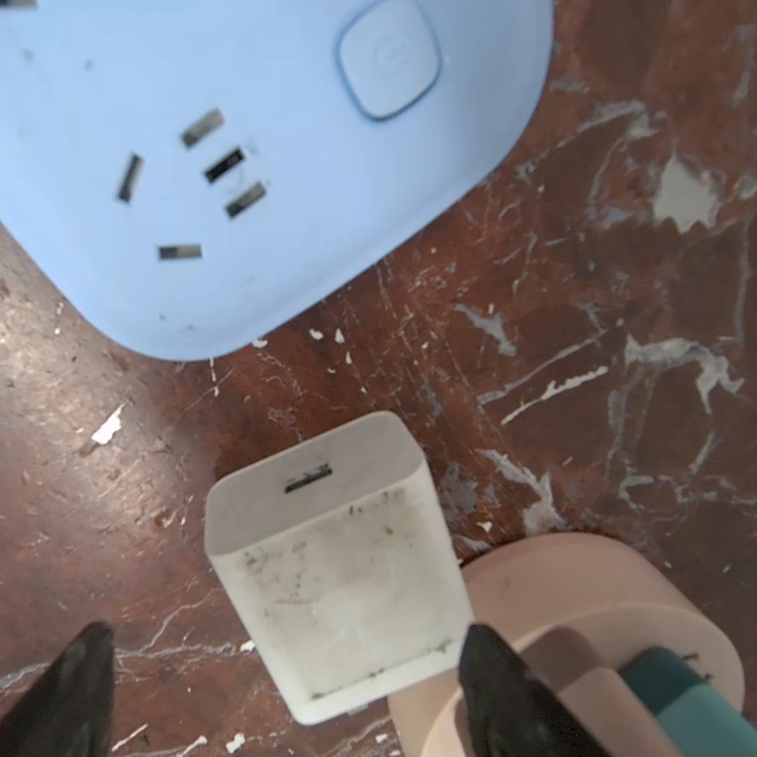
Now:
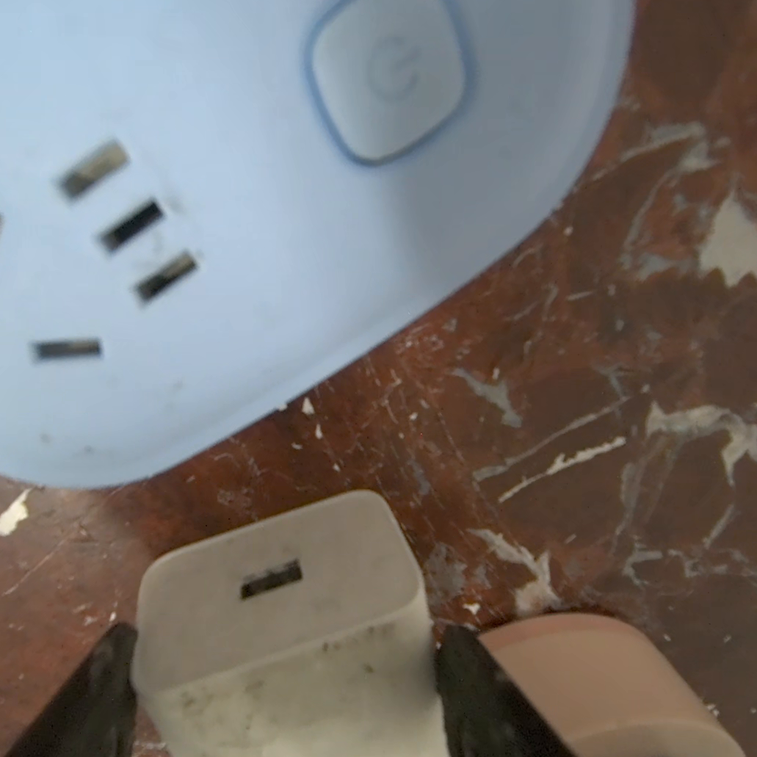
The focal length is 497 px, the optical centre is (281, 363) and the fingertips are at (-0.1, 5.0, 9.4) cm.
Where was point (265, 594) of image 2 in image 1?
[304, 487]
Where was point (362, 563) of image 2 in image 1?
[378, 456]
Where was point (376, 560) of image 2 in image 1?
[389, 453]
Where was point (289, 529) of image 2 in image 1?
[323, 443]
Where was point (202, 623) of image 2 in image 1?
[256, 511]
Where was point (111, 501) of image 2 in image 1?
[185, 416]
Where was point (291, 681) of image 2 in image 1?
[328, 541]
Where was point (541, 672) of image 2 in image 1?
[546, 573]
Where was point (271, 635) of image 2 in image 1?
[309, 508]
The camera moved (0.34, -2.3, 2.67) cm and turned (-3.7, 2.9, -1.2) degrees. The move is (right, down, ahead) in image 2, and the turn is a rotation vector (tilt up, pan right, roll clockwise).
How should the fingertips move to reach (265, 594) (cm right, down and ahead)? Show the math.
Match in image 1: (304, 487)
Lens distortion: small
Without the rotation = (304, 487) rotated by (3.7, -2.9, 1.2) degrees = (276, 453)
Parallax in y = 453 - 594 = -141 px
Pixels from centre = 453 - 363 = 90 px
Depth = (focal length · move down - pixels from centre · move ahead) / parallax = (497 · (-2.3) - 90 · 2.67) / (-141) = (-1143.1 - 240.3) / (-141) = -1383.4 / (-141) = 9.8 cm
Right of the camera ≈ -0.3 cm
Down from the camera ≈ 4.3 cm
From the fingertips = (right, down, depth) - fingertips = (-0.3, 4.3, 9.8) - (-0.1, 5.0, 9.4) = (-0.2, -0.7, 0.4) cm
Would closing now pinch that exact spot? maybe
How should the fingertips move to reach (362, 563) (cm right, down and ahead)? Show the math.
Match in image 1: (378, 456)
Lens distortion: small
Without the rotation = (378, 456) rotated by (3.7, -2.9, 1.2) degrees = (350, 424)
Parallax in y = 424 - 563 = -139 px
Pixels from centre = 424 - 363 = 61 px
Depth = (focal length · move down - pixels from centre · move ahead) / parallax = (497 · (-2.3) - 61 · 2.67) / (-139) = (-1143.1 - 162.87) / (-139) = -1305.97 / (-139) = 9.4 cm
Right of the camera ≈ 1.5 cm
Down from the camera ≈ 3.5 cm
From the fingertips = (right, down, depth) - fingertips = (1.5, 3.5, 9.4) - (-0.1, 5.0, 9.4) = (1.6, -1.5, 0.0) cm
Would closing now pinch that exact spot? maybe
